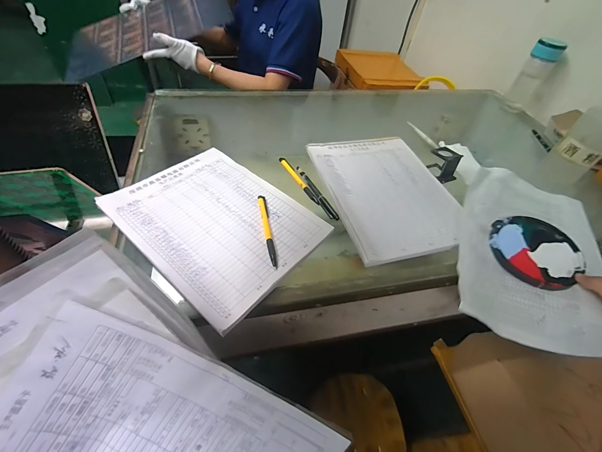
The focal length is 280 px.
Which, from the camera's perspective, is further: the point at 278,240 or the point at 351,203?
the point at 351,203

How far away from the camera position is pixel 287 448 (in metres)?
0.288

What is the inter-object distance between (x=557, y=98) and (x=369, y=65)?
0.799 meters

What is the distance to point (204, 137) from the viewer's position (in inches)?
29.84

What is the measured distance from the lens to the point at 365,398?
2.292ft

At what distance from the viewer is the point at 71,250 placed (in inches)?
8.83

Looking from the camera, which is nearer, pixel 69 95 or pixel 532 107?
pixel 69 95

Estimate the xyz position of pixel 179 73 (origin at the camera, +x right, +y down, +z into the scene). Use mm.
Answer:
(-907, -1140, 2116)

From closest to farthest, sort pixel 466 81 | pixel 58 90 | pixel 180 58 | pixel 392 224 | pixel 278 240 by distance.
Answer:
pixel 278 240
pixel 392 224
pixel 58 90
pixel 180 58
pixel 466 81

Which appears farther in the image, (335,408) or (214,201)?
(335,408)

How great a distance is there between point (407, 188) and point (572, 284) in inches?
10.45

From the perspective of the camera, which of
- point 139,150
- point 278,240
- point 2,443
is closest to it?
point 2,443

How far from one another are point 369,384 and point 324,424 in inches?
19.42

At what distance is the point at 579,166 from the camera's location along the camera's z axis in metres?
0.537

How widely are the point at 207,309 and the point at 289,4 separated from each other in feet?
2.793

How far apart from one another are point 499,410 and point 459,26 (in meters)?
1.195

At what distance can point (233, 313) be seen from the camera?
33.4 centimetres

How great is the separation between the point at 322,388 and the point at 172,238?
55.0cm

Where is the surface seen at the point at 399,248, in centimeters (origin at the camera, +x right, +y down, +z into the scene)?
(14.8, 3.3, 42.5)

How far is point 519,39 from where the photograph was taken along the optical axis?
79.4cm

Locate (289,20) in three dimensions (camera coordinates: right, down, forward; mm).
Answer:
(-33, -571, 789)

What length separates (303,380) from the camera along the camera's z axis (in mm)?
700

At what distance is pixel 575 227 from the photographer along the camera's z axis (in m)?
0.456
